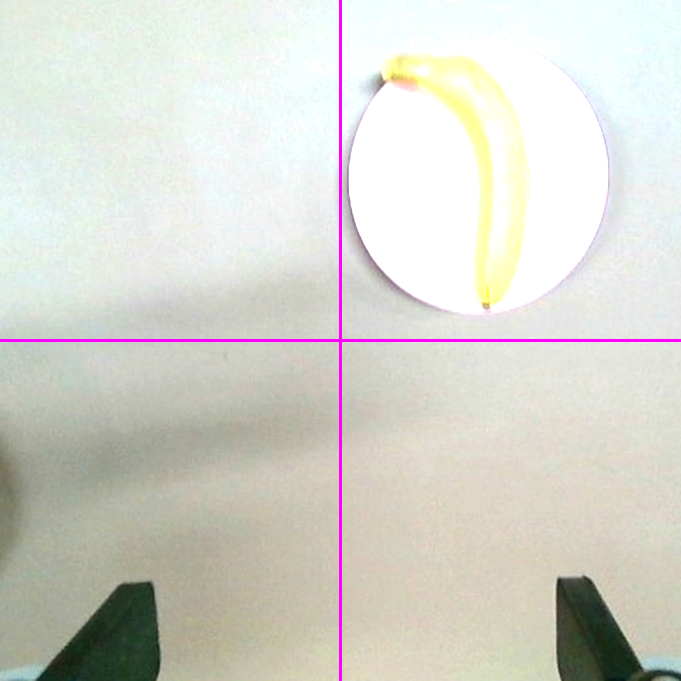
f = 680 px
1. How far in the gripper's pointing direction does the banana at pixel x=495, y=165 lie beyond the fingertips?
Around 349 millimeters to go.
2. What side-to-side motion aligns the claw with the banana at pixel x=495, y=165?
It comes to 82 millimeters right.
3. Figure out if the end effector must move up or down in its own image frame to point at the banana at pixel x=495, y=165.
I'd say up.
